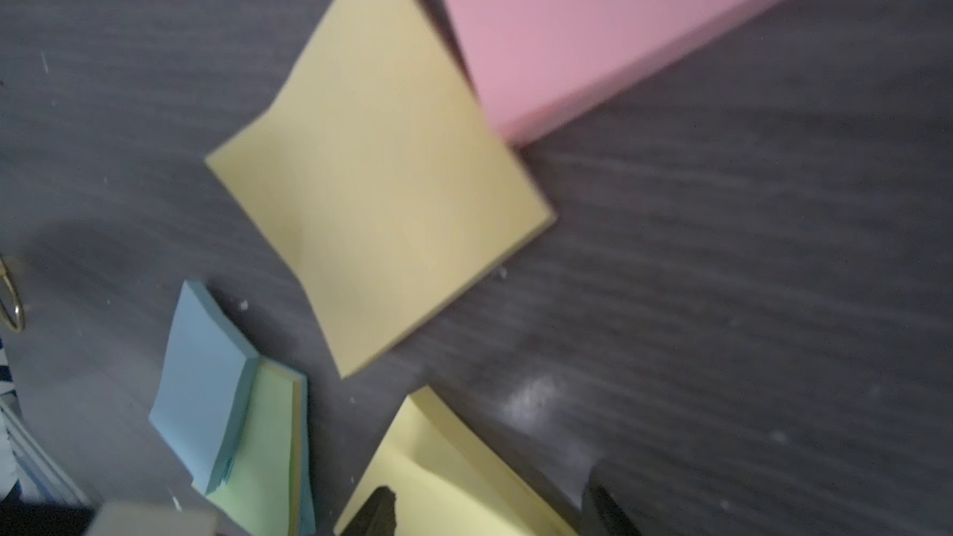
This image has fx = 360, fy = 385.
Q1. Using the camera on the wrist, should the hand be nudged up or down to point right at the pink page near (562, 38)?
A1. up

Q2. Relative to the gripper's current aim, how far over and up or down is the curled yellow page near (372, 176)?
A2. 3.2 cm to the left, 7.3 cm up

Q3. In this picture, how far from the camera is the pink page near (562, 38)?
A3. around 6.2 cm

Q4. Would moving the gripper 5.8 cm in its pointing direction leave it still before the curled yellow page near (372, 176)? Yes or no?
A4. no

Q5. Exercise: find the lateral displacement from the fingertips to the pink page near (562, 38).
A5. 1.1 cm to the right

